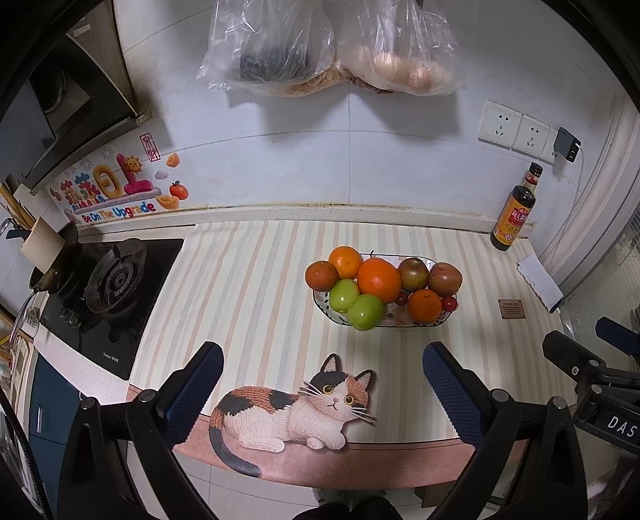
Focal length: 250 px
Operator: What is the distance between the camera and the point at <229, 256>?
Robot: 538 mm.
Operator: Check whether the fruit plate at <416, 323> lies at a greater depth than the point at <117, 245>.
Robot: Nope.
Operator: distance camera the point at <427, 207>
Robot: 529 mm.
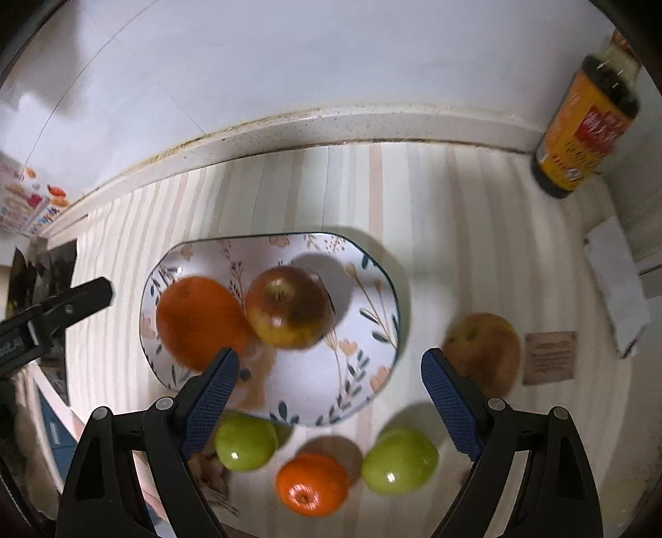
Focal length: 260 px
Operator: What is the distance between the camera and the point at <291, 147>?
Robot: 267 mm.
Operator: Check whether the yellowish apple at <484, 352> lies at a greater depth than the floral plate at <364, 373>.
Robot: Nope.
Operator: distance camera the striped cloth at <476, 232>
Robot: 204 mm.
